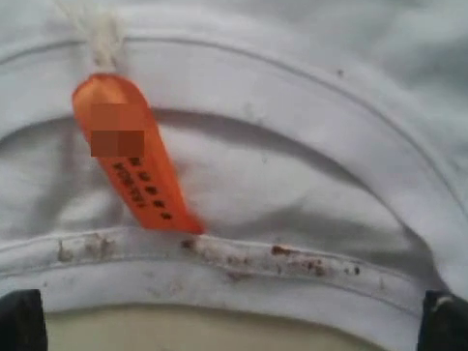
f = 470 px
In the wrist camera image, what side-to-side and up-down translation aligns the tool tip with the orange neck tag at pixel 130,151 in millimeters? Answer in JSON. Count right and up as positive.
=> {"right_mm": -29, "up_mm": 39}
how far ahead of the gripper tips is the orange neck tag at pixel 130,151 along its axis
In millimeters, please. Answer in JSON.
=> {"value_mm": 24}
Fingertips to the ribbed collar at pixel 242,277, what's the distance in millimeters? Answer in JSON.
=> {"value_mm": 35}
